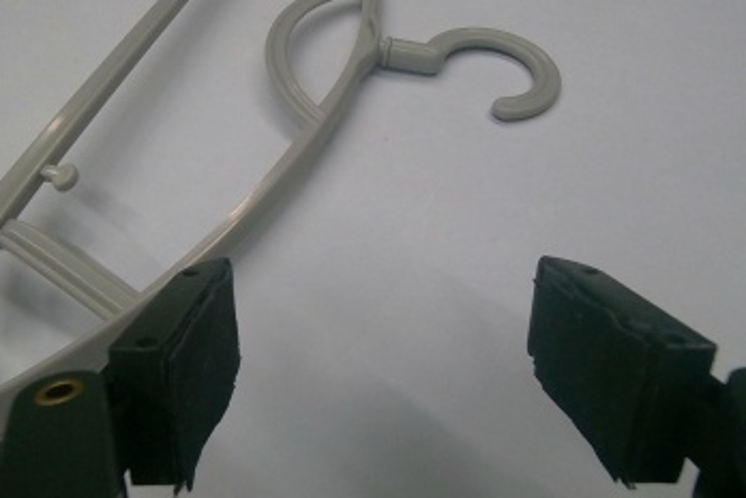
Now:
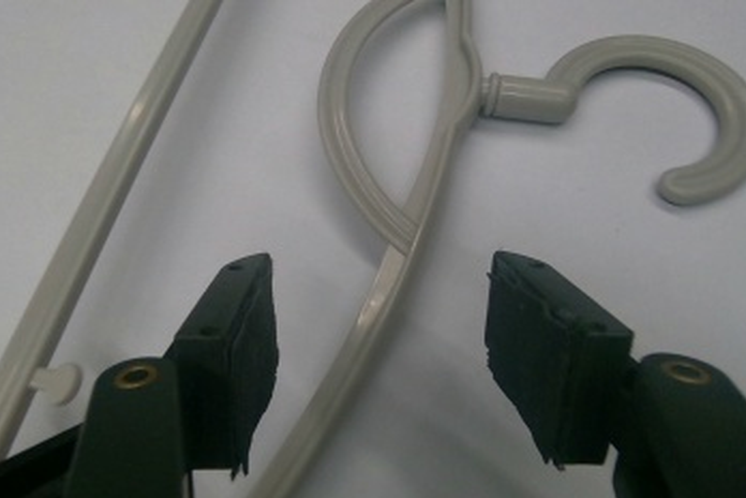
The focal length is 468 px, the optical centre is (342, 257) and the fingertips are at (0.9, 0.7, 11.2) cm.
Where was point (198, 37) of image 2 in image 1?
[178, 7]
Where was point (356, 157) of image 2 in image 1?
[290, 76]
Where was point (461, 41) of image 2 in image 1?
[370, 19]
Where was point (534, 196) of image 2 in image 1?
[411, 114]
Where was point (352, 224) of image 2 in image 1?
[282, 119]
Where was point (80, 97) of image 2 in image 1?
[80, 39]
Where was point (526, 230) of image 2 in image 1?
[403, 135]
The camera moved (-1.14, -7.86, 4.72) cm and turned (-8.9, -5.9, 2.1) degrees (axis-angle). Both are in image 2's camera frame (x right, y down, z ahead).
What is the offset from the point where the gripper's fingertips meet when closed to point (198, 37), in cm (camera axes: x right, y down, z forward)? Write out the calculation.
In image 1: (178, 7)
Lens distortion: small
Without the rotation = (178, 7) rotated by (8.9, 5.9, -2.1) degrees = (206, -79)
Parallax in y = -79 - 37 = -116 px
Pixels from centre = -79 - 257 = -336 px
Depth = (focal length * move down - pixels from centre * move ahead) / parallax = (468 * (-7.86) - (-336) * 4.72) / (-116) = (-3678.48 - (-1585.92)) / (-116) = -2092.56 / (-116) = 18.0 cm
Right of the camera = (x - centre x) * depth / focal length = (198 - 342) * 18.0 / 468 = -5.5 cm
Down from the camera = (y - centre y) * depth / focal length = (37 - 257) * 18.0 / 468 = -8.5 cm
From the fingertips = (right, down, depth) - fingertips = (-5.5, -8.5, 18.0) - (0.9, 0.7, 11.2) = (-6.4, -9.2, 6.8) cm
Would the fingertips close on that exact spot? no
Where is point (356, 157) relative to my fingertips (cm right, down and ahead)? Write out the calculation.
In image 1: (290, 76)
Lens distortion: small
Without the rotation = (290, 76) rotated by (8.9, 5.9, -2.1) degrees = (328, -11)
Parallax in y = -11 - 157 = -168 px
Pixels from centre = -11 - 257 = -268 px
Depth = (focal length * move down - pixels from centre * move ahead) / parallax = (468 * (-7.86) - (-268) * 4.72) / (-168) = (-3678.48 - (-1264.96)) / (-168) = -2413.52 / (-168) = 14.4 cm
Right of the camera = (x - centre x) * depth / focal length = (356 - 342) * 14.4 / 468 = 0.4 cm
Down from the camera = (y - centre y) * depth / focal length = (157 - 257) * 14.4 / 468 = -3.1 cm
From the fingertips = (right, down, depth) - fingertips = (0.4, -3.1, 14.4) - (0.9, 0.7, 11.2) = (-0.5, -3.8, 3.2) cm
Would the fingertips close on that exact spot? no
